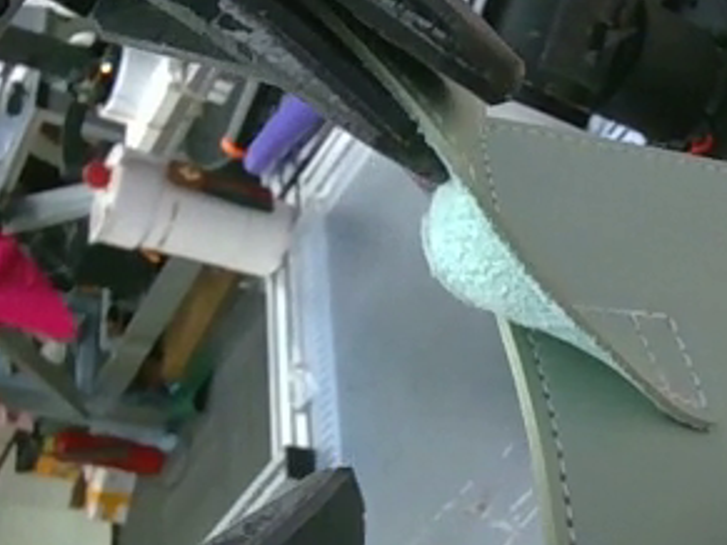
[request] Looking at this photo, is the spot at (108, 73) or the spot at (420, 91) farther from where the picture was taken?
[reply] spot at (108, 73)
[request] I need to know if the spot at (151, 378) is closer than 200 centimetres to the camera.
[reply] Nope
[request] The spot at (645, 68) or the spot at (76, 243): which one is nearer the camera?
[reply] spot at (645, 68)
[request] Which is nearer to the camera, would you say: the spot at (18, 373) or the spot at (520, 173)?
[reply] spot at (520, 173)
